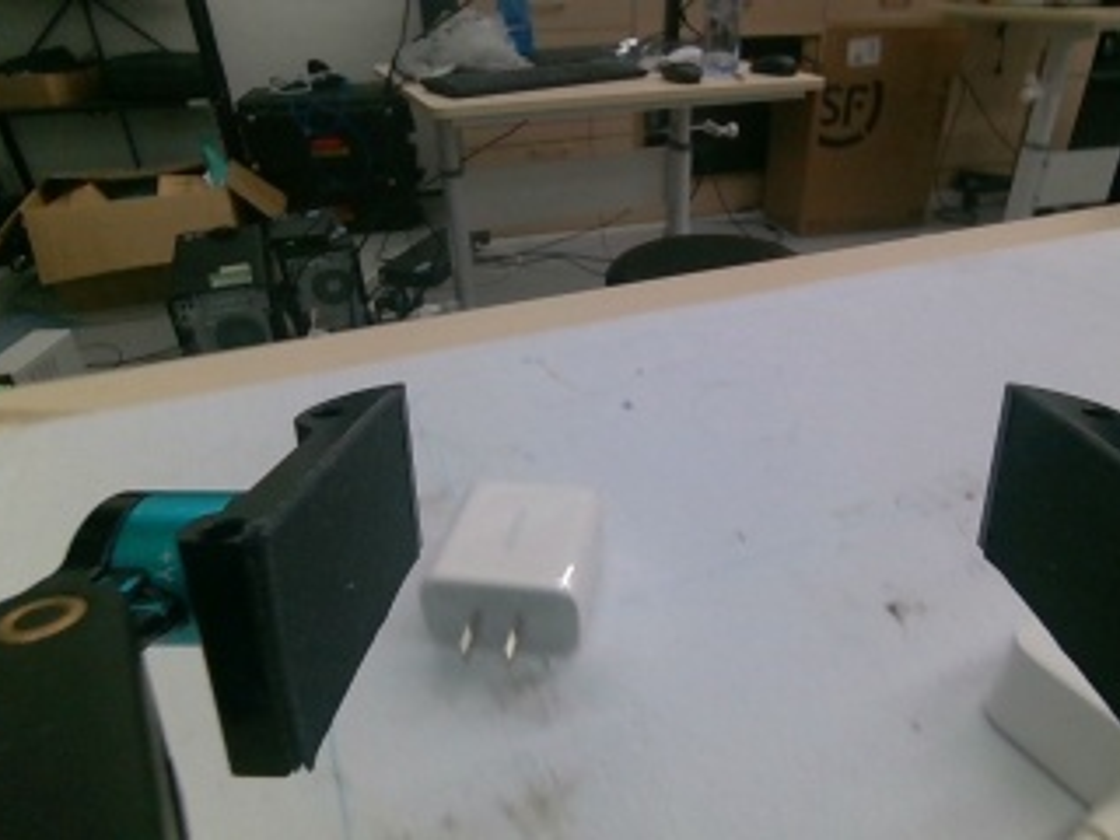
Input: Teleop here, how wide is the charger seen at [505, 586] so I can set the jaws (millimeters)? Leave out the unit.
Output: 46
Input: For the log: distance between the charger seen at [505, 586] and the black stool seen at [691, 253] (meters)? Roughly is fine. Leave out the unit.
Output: 1.05
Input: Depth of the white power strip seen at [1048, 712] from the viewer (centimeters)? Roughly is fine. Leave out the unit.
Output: 19
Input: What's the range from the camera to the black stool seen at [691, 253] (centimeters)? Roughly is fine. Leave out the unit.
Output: 121
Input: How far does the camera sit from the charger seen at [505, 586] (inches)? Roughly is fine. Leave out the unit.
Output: 8
